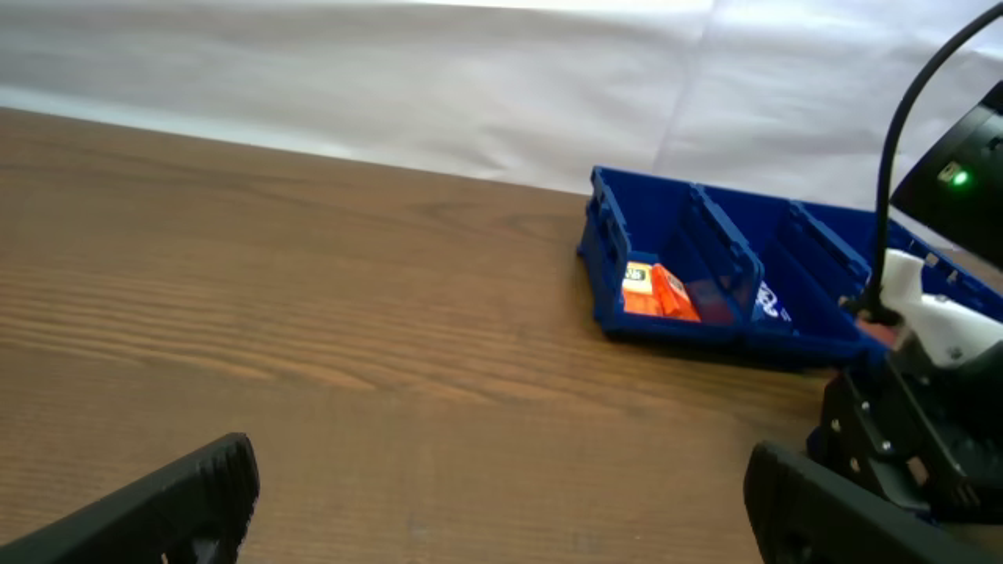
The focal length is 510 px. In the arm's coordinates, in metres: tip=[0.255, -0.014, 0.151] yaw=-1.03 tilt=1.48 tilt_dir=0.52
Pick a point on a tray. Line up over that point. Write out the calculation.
Tray: pixel (604, 267)
Going straight down, the gripper lands: below the image
Offset right in the image ≈ 0.091 m
Offset up in the image ≈ 0.288 m
Image right, in the arm's axes = (cos(yaw), sin(yaw)) = (cos(-1.03), sin(-1.03)) = (0.515, -0.857)
Image up, in the arm's axes = (-sin(yaw), cos(yaw)) = (0.857, 0.515)
Move = offset right × image right + offset up × image up = 0.091 × (0.515, -0.857) + 0.288 × (0.857, 0.515) = (0.294, 0.070) m
New position = tip + move = (0.255, -0.014) + (0.294, 0.070) = (0.549, 0.056) m
Length of the move = √(0.294² + 0.070²) = 0.302 m
Already lined up (within 0.02 m)? 0.302 ≥ 0.02, so no
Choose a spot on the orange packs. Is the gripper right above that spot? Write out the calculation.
Orange packs: pixel (659, 293)
Going straight down, the gripper lands: below the image
Offset right in the image ≈ 0.136 m
Offset up in the image ≈ 0.277 m
Image right, in the arm's axes = (cos(yaw), sin(yaw)) = (cos(-1.03), sin(-1.03)) = (0.515, -0.857)
Image up, in the arm's axes = (-sin(yaw), cos(yaw)) = (0.857, 0.515)
Move = offset right × image right + offset up × image up = 0.136 × (0.515, -0.857) + 0.277 × (0.857, 0.515) = (0.307, 0.026) m
New position = tip + move = (0.255, -0.014) + (0.307, 0.026) = (0.562, 0.012) m
Length of the move = √(0.307² + 0.026²) = 0.308 m
Lined up (within 0.02 m)? 0.308 ≥ 0.02, so no
